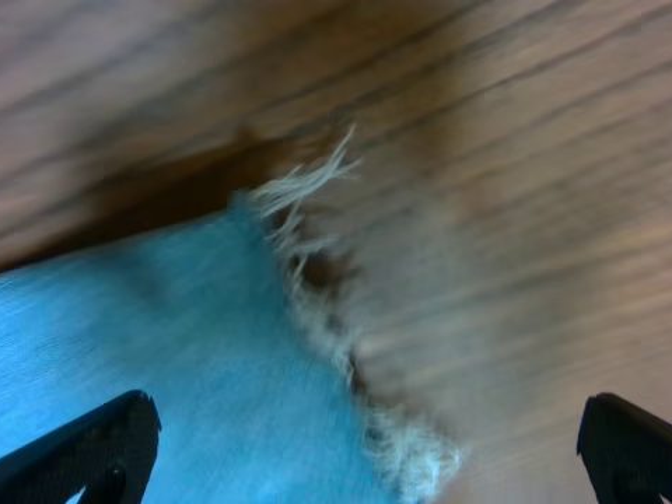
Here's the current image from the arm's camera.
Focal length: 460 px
Under 27 centimeters from the camera, pixel x=277, y=335?
Answer: Yes
I'd like the distance from the camera to pixel x=613, y=160. I need it in centimetres.
Answer: 11.2 centimeters
Distance, pixel x=28, y=384 to pixel x=630, y=389? I need it in centimetres.
Answer: 19.4 centimeters
Which is the closer of the two, pixel x=630, y=389 or pixel x=263, y=67?
Answer: Pixel x=263, y=67
